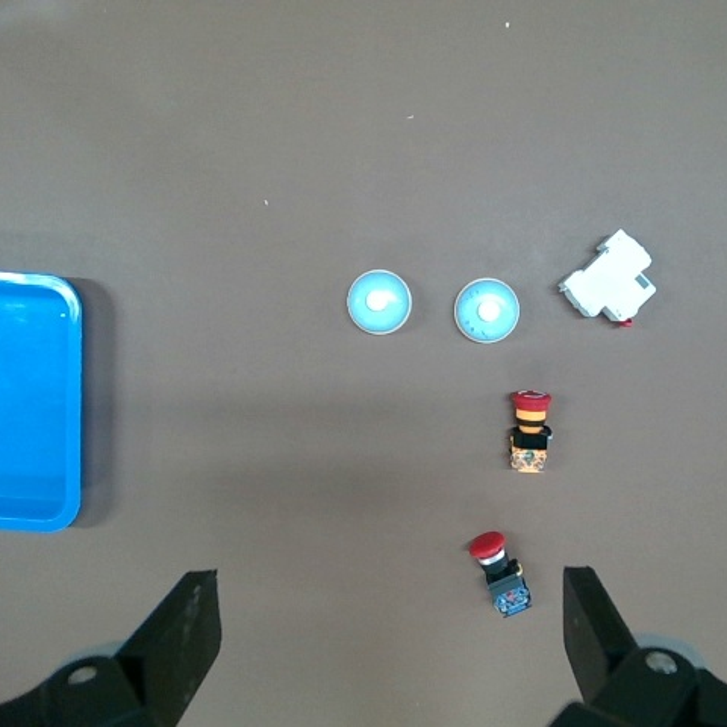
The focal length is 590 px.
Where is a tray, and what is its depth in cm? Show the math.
Location: (9, 324)
Opposite edges: (11, 273), (11, 529)
Span in the image = 529 − 273 = 256 px
Actual span ≈ 26.0 cm
Depth = focal length × actual span / span in the image = 590 × 26.0 / 256 = 59.9 cm
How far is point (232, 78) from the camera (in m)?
0.580
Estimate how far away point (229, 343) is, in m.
0.603
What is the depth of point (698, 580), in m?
0.604
